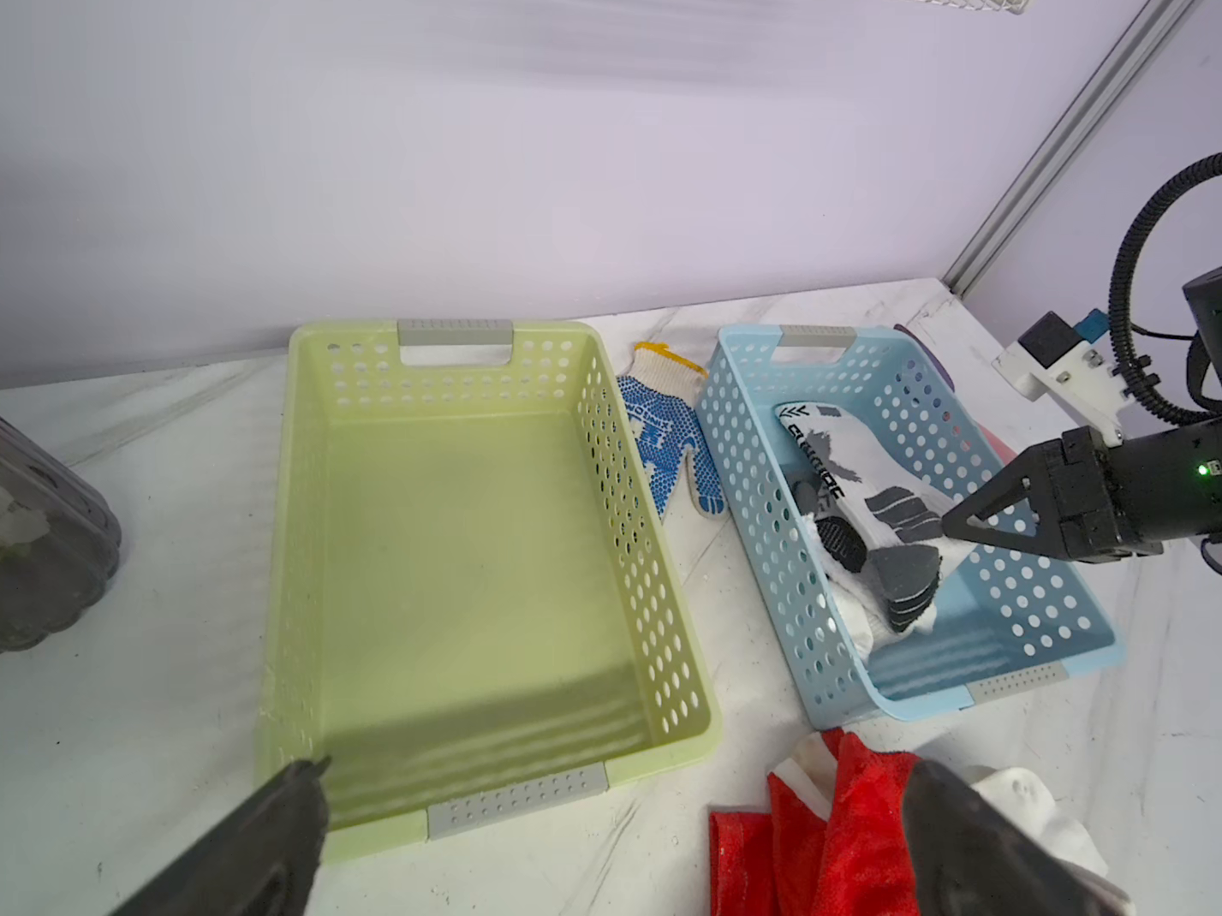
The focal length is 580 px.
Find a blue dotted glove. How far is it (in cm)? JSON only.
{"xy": [671, 443], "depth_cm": 49.7}
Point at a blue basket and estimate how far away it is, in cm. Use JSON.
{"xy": [1025, 629], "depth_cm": 44.2}
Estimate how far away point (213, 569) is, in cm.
35.8
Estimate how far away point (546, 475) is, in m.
0.450
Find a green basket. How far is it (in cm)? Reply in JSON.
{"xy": [483, 664], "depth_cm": 35.9}
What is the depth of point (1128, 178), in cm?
64.4
